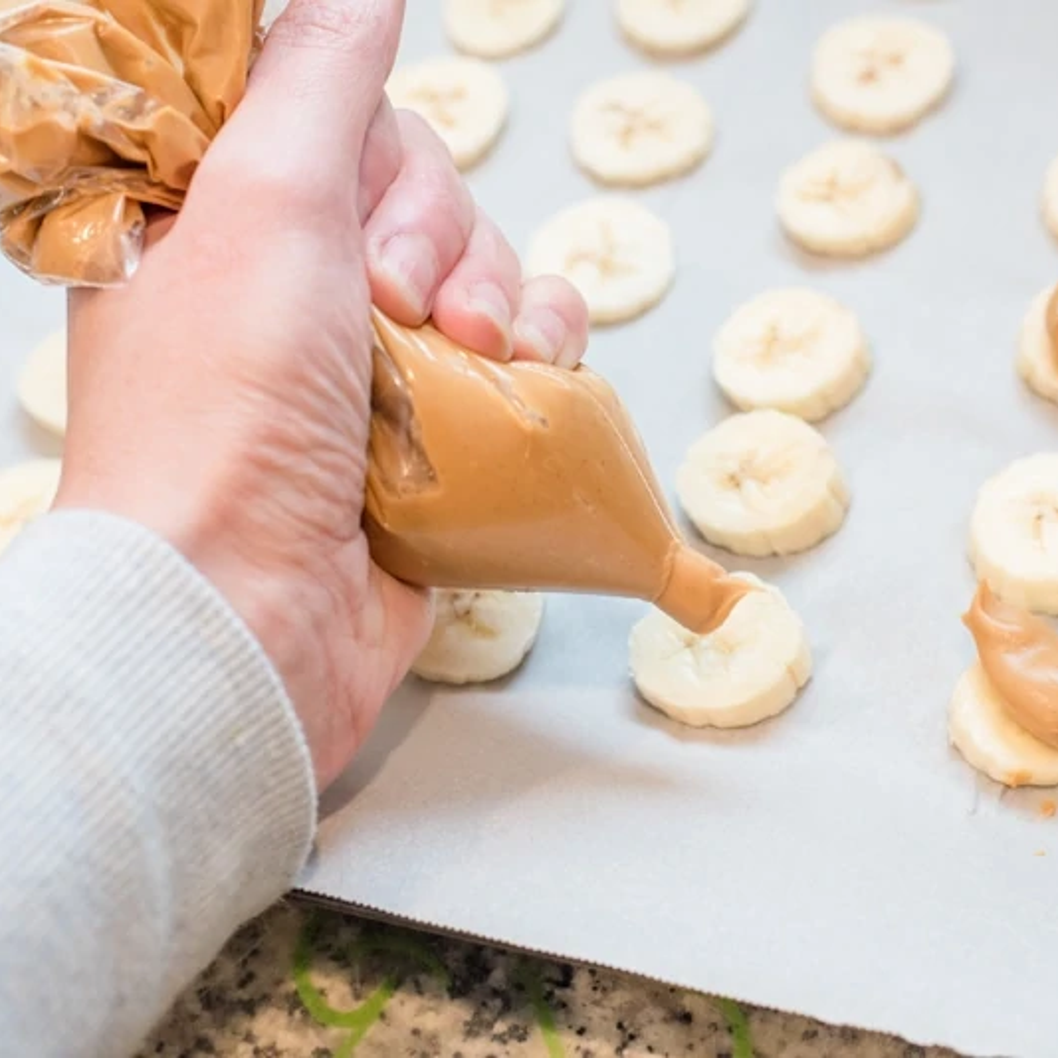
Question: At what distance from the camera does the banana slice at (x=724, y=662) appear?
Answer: 41.8cm

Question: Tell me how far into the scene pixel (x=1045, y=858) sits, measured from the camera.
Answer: 38.9cm

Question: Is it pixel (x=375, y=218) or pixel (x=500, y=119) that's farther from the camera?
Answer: pixel (x=500, y=119)

